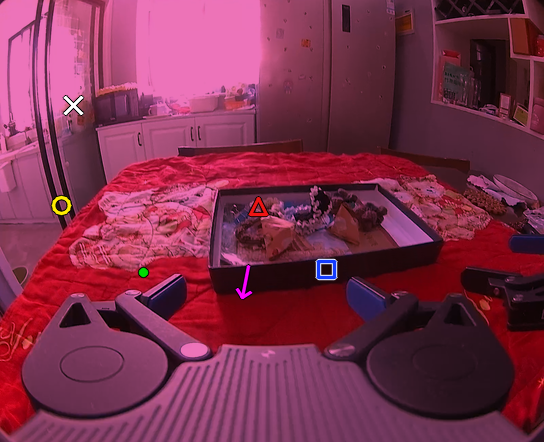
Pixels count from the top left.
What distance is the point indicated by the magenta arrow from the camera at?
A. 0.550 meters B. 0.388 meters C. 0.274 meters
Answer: C
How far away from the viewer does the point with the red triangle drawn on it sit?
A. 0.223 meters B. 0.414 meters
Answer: B
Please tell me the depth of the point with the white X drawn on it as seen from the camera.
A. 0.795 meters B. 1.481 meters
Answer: B
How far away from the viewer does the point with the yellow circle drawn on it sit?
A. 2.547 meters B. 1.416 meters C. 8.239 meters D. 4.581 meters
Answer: B
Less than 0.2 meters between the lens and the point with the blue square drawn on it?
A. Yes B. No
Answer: B
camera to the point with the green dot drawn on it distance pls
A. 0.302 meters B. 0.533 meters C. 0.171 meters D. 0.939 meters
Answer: A
